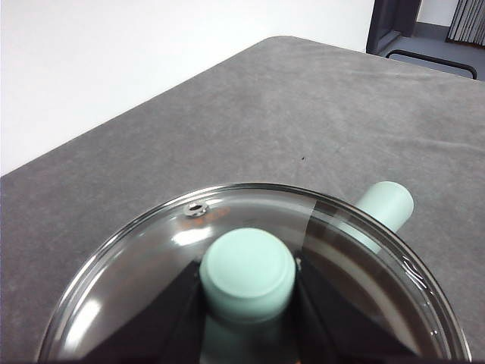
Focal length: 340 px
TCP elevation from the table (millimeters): 177
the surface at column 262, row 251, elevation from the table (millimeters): 191
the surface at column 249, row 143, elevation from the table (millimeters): 0
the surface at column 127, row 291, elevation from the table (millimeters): 134
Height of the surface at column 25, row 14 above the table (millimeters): 164
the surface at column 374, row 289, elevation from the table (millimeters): 139
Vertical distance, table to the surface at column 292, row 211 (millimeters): 147
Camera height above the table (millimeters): 282
